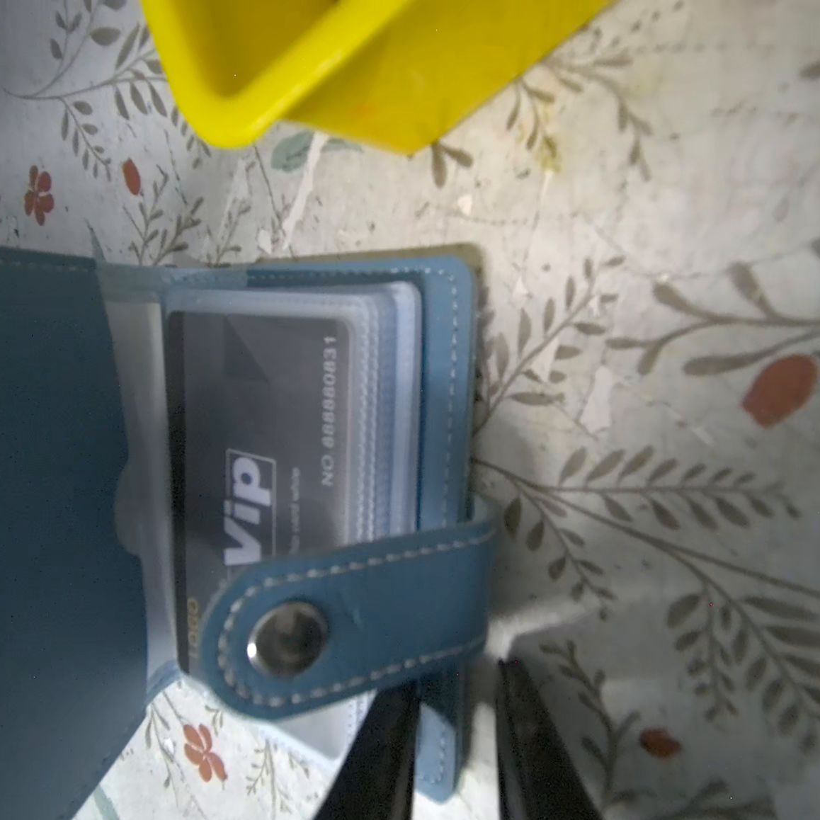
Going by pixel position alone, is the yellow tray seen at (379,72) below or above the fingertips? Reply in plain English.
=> The yellow tray seen at (379,72) appears above the fingertips in the picture.
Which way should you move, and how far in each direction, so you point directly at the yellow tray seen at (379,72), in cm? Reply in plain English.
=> Roughly 1.1 cm to the left and 9.7 cm up.
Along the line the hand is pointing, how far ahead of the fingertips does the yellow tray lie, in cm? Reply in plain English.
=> That'd be 0.9 cm.
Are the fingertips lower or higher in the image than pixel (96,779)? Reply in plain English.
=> In the image, the fingertips appear higher than pixel (96,779).
